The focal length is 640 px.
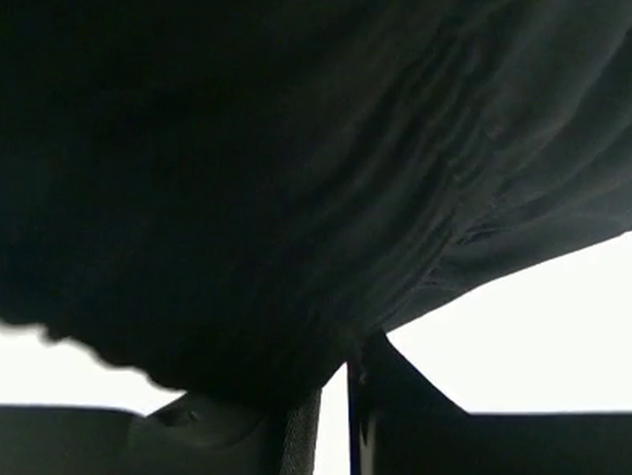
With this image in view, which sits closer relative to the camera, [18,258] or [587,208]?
[18,258]

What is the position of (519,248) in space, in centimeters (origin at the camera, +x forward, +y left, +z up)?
(16.6, -5.4, -0.3)

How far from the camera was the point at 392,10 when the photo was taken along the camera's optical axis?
10.3 centimetres

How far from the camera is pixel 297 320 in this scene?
0.392ft

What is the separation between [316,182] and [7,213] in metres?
0.05

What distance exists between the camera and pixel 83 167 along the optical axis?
3.87 inches

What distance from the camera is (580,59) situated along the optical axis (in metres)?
0.13

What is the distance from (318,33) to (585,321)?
0.667 feet

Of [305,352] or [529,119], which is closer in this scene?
[305,352]

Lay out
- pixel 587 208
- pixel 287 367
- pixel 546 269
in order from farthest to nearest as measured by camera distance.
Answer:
pixel 546 269, pixel 587 208, pixel 287 367

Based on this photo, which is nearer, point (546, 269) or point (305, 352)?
point (305, 352)

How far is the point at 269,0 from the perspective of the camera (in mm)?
91

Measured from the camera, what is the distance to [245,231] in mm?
113

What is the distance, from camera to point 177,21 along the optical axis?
0.09 metres

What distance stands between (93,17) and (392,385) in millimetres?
63

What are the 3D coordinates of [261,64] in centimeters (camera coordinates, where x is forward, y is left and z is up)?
(9.7, 0.8, 2.6)

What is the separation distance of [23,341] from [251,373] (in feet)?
0.18

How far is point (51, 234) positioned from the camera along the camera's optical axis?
4.06 inches

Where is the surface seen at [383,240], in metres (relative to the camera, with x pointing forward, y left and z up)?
(0.127, -0.014, -0.001)

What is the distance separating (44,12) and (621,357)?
0.32 m

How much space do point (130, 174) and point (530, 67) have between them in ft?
0.26

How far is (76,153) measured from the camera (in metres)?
0.10

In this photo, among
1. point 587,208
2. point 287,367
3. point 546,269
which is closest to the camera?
point 287,367
